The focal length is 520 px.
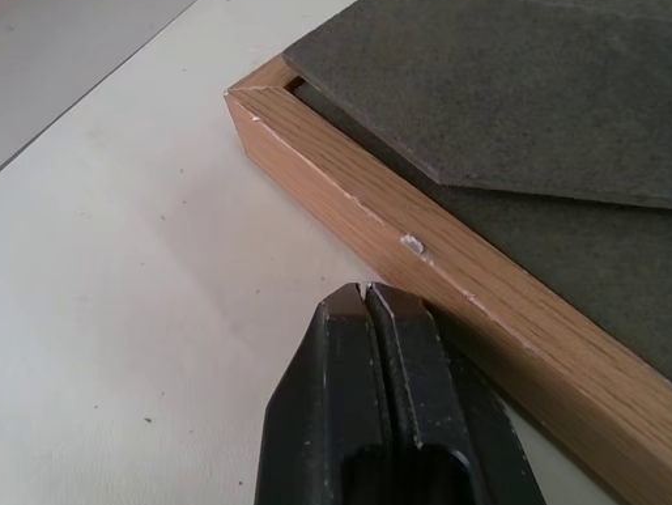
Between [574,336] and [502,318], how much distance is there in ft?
0.034

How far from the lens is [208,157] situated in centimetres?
13.3

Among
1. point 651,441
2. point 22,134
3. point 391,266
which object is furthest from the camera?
point 22,134

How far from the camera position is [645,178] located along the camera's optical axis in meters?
0.087

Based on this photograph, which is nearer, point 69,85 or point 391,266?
point 391,266

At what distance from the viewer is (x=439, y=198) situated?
0.094 meters

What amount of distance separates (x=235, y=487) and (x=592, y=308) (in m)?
0.068

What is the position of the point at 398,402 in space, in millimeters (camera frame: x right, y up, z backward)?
(8, -19, -65)

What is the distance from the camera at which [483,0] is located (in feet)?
0.389

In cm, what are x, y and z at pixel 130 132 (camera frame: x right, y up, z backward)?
(-5.7, 3.3, -14.2)

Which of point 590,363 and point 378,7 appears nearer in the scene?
point 590,363

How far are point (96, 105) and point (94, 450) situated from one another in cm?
10.1

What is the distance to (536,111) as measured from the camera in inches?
3.77

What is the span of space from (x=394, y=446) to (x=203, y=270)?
68mm

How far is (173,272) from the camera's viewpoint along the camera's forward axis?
11.6cm

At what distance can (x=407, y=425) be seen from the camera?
0.202 ft

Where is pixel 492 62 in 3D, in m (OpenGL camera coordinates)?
(0.031, 0.038, -0.104)

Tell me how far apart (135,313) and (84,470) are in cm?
3.3

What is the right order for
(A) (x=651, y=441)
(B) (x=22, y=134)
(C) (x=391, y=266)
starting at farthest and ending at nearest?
(B) (x=22, y=134), (C) (x=391, y=266), (A) (x=651, y=441)

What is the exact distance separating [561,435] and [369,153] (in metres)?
0.059

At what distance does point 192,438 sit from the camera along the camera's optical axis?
9.6 cm

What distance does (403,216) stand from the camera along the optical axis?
9.0cm
